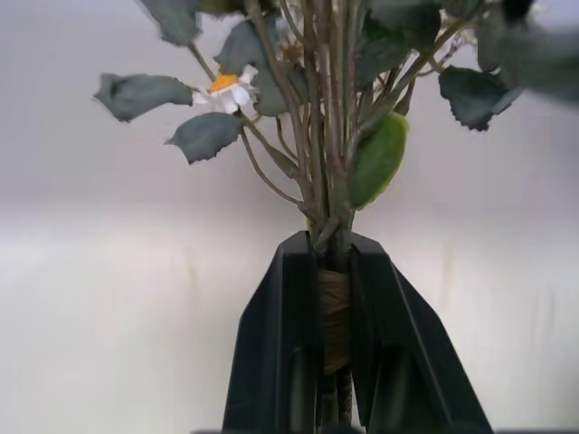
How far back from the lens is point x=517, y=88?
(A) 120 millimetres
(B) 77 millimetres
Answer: B
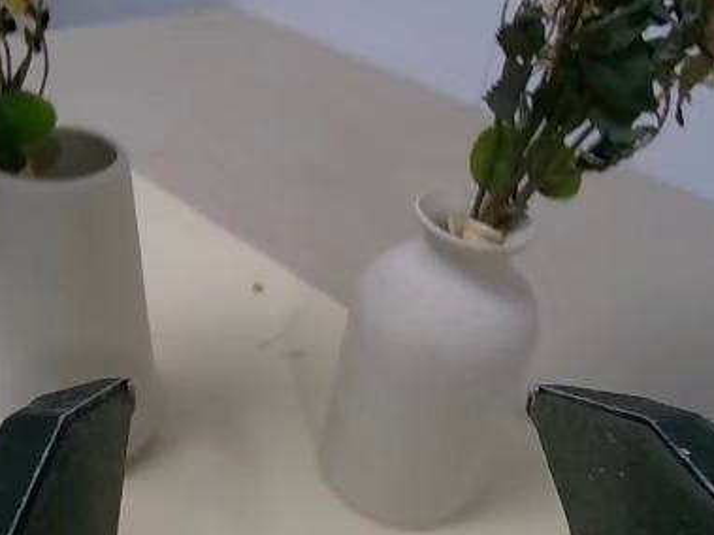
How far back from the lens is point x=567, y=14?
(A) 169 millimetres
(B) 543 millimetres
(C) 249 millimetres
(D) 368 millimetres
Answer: C
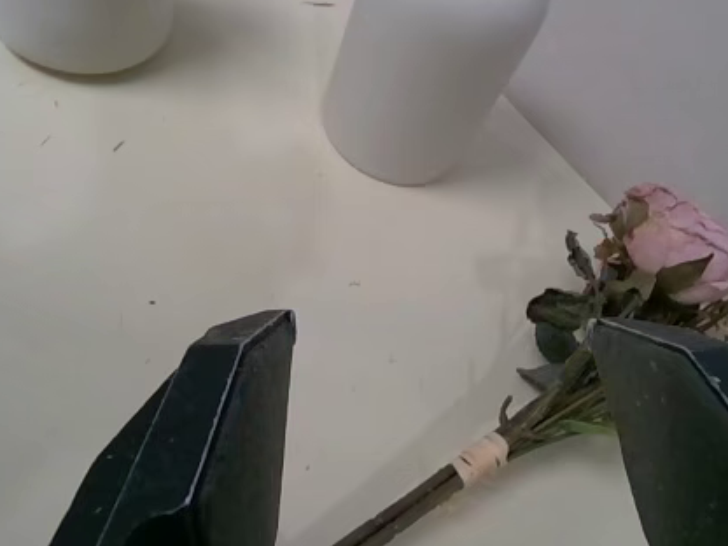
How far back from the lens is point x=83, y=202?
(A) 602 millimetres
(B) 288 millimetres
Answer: B
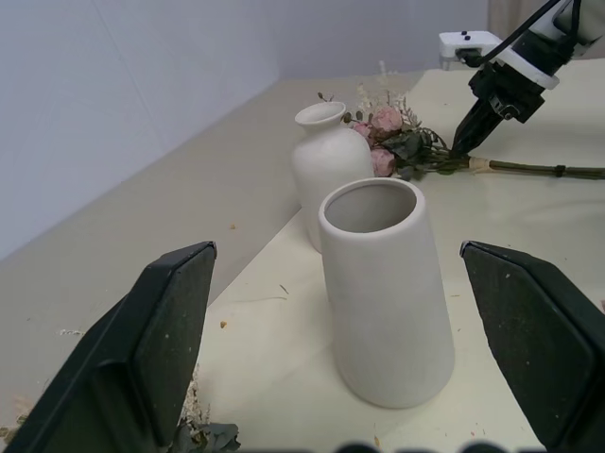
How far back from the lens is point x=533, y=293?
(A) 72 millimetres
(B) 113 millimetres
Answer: A
